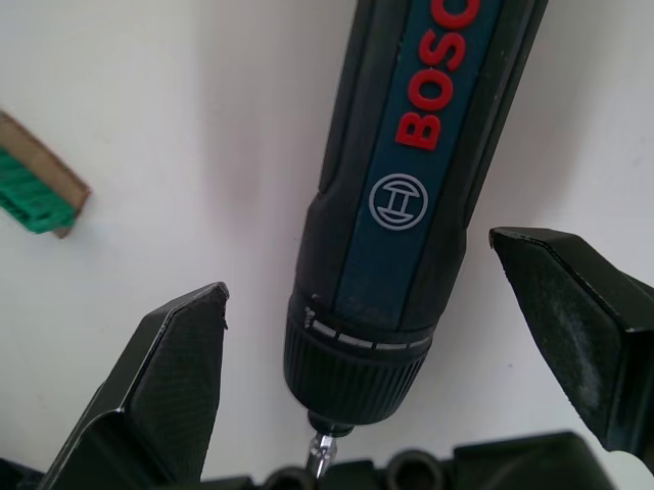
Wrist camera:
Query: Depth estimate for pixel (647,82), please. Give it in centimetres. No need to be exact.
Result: Depth: 9cm.
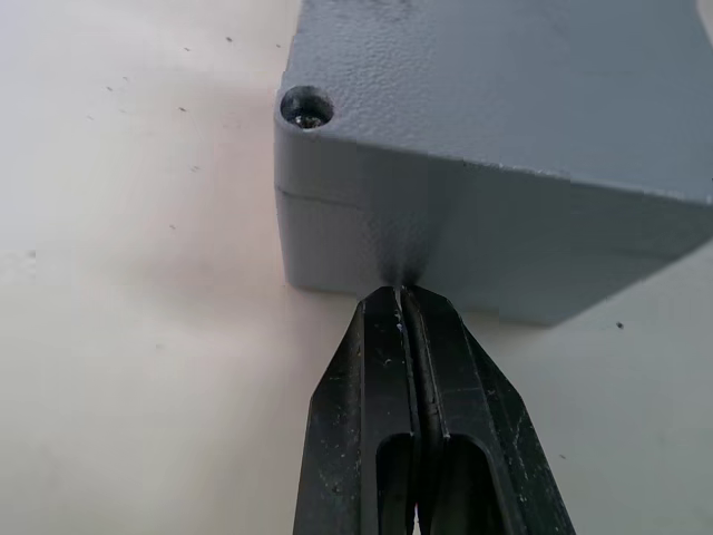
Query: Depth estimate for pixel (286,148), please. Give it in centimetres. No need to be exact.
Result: Depth: 6cm.
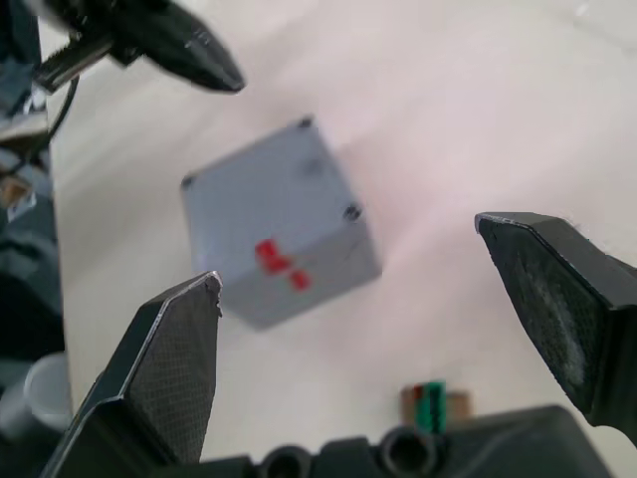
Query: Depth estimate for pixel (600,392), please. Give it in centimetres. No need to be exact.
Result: Depth: 7cm.
